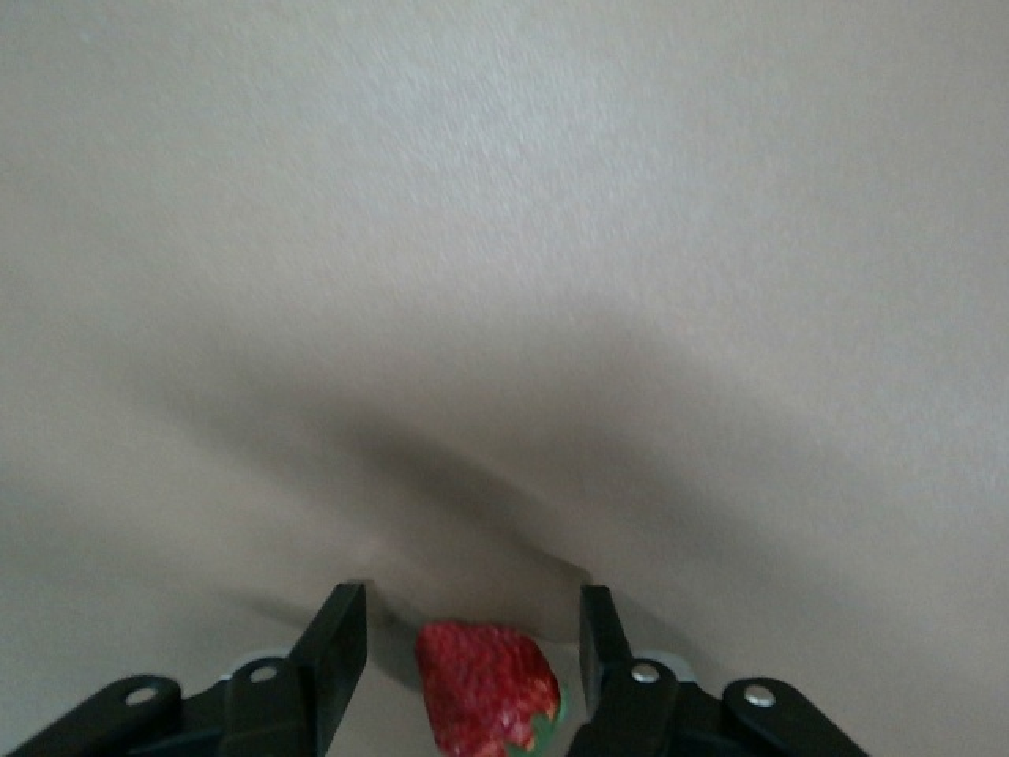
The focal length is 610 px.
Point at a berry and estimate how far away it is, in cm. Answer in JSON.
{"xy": [484, 689], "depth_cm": 14.3}
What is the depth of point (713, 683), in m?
0.15
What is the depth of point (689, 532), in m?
0.15
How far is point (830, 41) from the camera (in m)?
0.13
